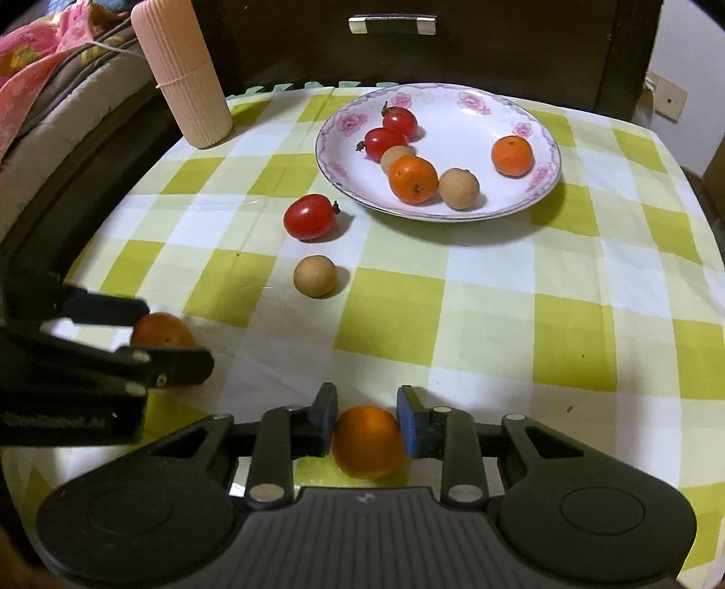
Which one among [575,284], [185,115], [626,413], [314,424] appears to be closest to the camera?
[314,424]

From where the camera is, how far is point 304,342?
19.1cm

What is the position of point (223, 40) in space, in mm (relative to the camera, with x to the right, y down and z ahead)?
(-186, -359, 302)

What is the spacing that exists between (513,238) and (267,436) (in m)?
0.195

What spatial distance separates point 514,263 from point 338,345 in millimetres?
121

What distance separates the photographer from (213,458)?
0.066 meters

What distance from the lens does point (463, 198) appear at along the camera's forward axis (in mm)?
198

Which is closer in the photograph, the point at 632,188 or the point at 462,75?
the point at 632,188

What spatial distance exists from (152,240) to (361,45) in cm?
30.0

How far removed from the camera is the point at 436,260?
20.7cm

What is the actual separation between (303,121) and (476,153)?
0.180 metres

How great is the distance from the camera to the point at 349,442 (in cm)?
12.2

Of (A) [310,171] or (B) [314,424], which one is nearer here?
(B) [314,424]

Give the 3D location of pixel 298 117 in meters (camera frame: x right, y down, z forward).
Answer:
(-0.071, -0.208, 0.308)

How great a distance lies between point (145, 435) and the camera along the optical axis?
6.62 inches

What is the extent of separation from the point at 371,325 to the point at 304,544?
15.2 cm

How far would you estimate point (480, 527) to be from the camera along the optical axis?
0.046m

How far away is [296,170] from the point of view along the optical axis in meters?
0.265

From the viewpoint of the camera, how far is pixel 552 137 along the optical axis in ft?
0.666

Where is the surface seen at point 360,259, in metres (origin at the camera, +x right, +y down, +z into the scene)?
(-0.003, -0.035, 0.214)

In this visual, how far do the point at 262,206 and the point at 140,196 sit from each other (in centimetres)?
16.4

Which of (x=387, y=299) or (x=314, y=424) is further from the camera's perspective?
(x=387, y=299)

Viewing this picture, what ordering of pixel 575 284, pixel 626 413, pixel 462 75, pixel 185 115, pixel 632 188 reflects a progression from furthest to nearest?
pixel 462 75 > pixel 185 115 > pixel 632 188 > pixel 575 284 > pixel 626 413
